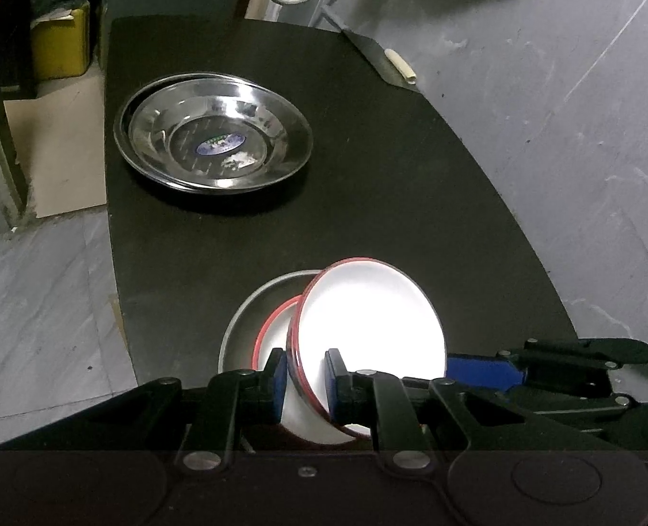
> depth from camera for the surface at column 394, row 236
Answer in cm. Leave out the unit.
33.1
> depth from camera for the surface at column 162, row 6
Answer in cm. Leave out the unit.
83.4
> depth from camera for the surface at column 353, row 361
Answer in cm. Leave out the unit.
17.2
> depth from camera for the surface at column 330, row 132
Answer in cm. Leave out the unit.
38.0
> depth from camera for the surface at column 326, row 208
Answer in cm. Leave out the unit.
31.5
